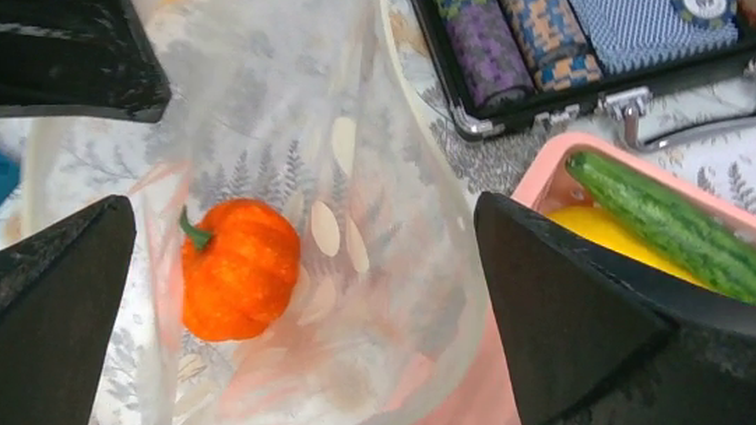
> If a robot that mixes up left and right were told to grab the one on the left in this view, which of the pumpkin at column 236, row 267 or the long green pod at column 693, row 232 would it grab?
the long green pod
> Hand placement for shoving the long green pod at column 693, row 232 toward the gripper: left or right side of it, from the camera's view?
right
